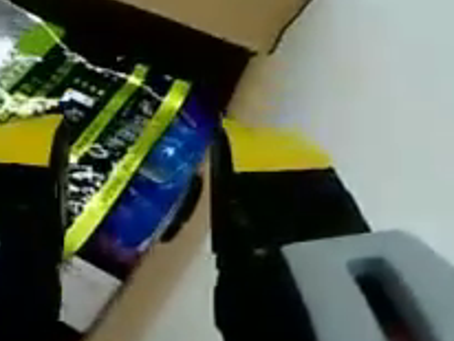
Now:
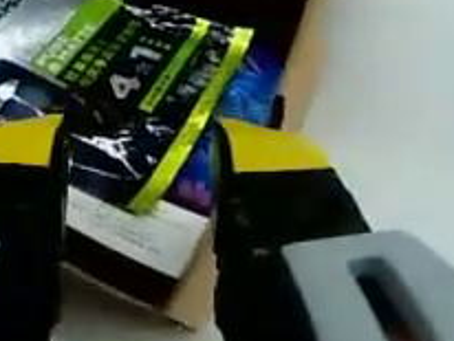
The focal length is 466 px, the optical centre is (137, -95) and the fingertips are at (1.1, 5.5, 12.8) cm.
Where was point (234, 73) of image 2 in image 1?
[166, 128]
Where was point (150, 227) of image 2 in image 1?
[63, 281]
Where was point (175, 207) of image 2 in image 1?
[88, 264]
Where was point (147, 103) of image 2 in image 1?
[73, 152]
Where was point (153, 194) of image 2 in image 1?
[71, 246]
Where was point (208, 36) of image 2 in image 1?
[143, 86]
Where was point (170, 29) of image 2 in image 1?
[106, 74]
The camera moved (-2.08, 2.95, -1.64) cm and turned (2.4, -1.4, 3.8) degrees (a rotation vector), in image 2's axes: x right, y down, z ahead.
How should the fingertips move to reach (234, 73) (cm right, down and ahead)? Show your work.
Match in image 1: (166, 128)
Lens distortion: too large to triangulate
Depth by eye ≈ 20.3 cm
Right of the camera ≈ 4.5 cm
Down from the camera ≈ 7.8 cm
Offset = (right, down, depth) − fingertips = (4.5, 7.8, 20.3) − (1.1, 5.5, 12.8) = (3.4, 2.3, 7.5) cm
Is that point where the fingertips would close? no
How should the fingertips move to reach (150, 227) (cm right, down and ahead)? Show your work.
Match in image 1: (63, 281)
Lens distortion: too large to triangulate
Depth by eye ≈ 14.2 cm
Right of the camera ≈ 0.5 cm
Down from the camera ≈ 11.9 cm
Offset = (right, down, depth) − fingertips = (0.5, 11.9, 14.2) − (1.1, 5.5, 12.8) = (-0.6, 6.4, 1.4) cm
Is that point where the fingertips would close? no
